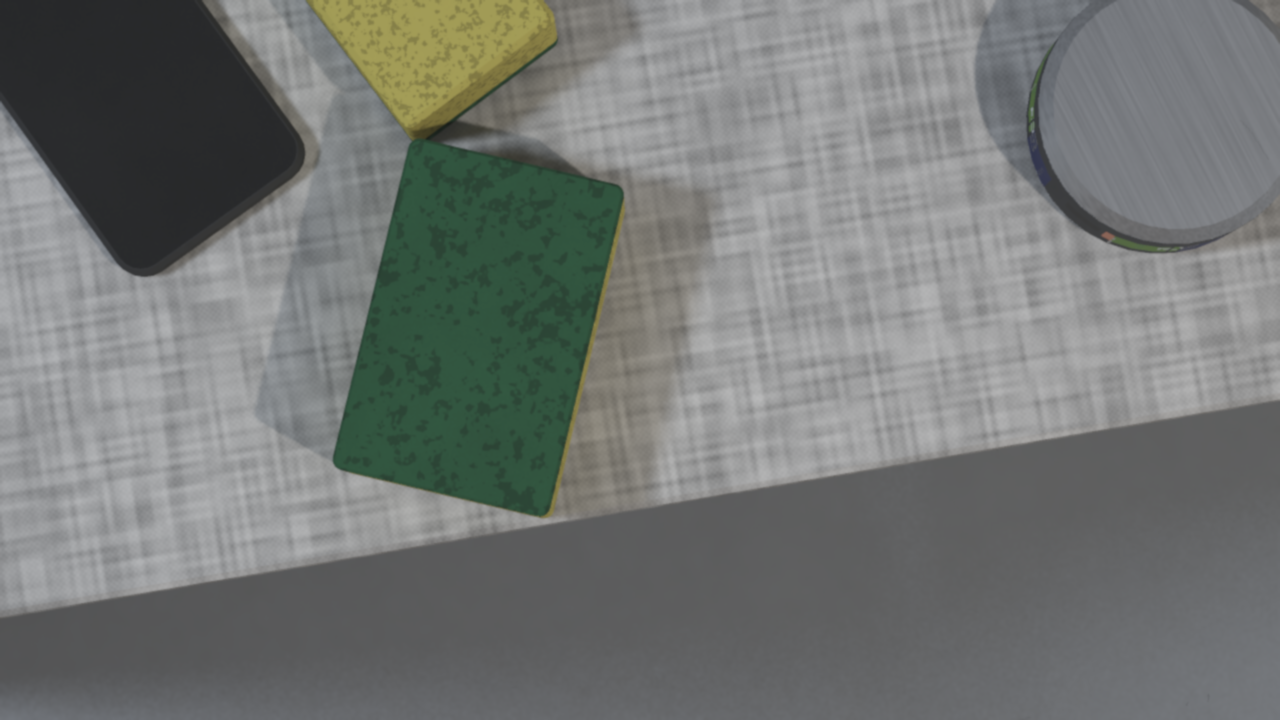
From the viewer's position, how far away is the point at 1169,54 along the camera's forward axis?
81.0cm

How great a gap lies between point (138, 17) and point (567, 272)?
0.168 meters

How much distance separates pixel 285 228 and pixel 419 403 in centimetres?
8.6

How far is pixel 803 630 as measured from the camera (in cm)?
174.4

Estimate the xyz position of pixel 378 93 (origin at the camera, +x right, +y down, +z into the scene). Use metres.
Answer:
(-0.083, -0.084, 0.817)

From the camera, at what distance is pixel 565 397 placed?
797 millimetres

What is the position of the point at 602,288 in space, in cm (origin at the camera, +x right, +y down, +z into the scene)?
(-1.2, -2.2, 80.3)

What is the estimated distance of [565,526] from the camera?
1.749 metres

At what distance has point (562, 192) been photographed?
2.631ft

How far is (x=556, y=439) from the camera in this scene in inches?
31.34

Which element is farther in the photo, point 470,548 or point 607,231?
point 470,548

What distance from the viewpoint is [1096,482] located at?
175.1 centimetres

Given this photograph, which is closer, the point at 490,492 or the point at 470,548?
the point at 490,492

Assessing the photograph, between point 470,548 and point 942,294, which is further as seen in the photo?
point 470,548

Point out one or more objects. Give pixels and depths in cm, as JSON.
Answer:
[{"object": "sponge", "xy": [480, 328], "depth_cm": 79.9}]

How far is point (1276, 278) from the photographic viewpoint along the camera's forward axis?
840mm

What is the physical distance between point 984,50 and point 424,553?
967 mm

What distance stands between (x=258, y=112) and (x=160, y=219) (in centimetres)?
4.7
